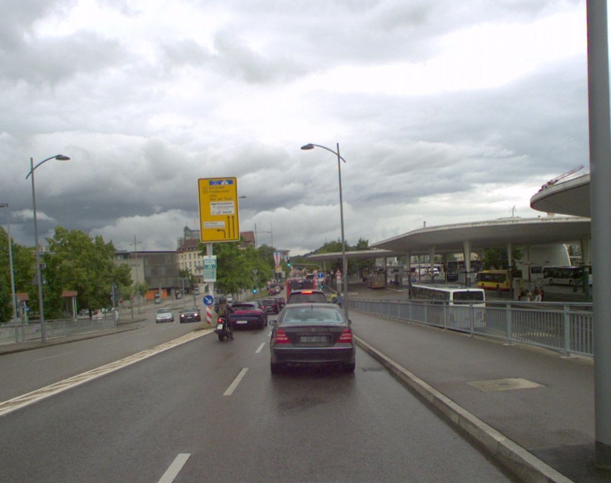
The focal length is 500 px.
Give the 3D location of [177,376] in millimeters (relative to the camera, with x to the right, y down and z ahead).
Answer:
(-2507, 2618, 9463)

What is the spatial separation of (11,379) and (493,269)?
78.6 m

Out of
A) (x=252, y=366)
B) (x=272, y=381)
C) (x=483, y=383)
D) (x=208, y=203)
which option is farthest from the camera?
(x=208, y=203)

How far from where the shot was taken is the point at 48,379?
32.9 feet

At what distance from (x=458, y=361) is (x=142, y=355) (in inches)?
341

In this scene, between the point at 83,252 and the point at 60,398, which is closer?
the point at 60,398

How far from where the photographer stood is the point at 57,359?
14602 millimetres

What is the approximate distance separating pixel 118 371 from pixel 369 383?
565 centimetres

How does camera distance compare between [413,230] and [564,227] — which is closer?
[564,227]

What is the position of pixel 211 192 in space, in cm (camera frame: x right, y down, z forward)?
(-554, -267, 2950)

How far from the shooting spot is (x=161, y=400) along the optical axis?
725 cm

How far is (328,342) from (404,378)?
59.5 inches

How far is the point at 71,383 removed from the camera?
898 cm

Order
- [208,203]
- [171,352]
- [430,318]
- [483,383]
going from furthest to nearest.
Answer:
1. [208,203]
2. [430,318]
3. [171,352]
4. [483,383]

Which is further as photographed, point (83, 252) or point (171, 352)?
point (83, 252)

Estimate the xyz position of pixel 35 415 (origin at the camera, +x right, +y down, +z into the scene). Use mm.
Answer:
(-3651, 2319, 6458)

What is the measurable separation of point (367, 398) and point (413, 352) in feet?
13.9

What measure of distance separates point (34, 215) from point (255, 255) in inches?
1816

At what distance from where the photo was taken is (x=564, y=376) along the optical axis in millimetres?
7111

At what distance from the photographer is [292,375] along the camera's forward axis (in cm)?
949

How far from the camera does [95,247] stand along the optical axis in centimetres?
6404

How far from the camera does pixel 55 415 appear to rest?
637 cm

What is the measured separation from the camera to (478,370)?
322 inches
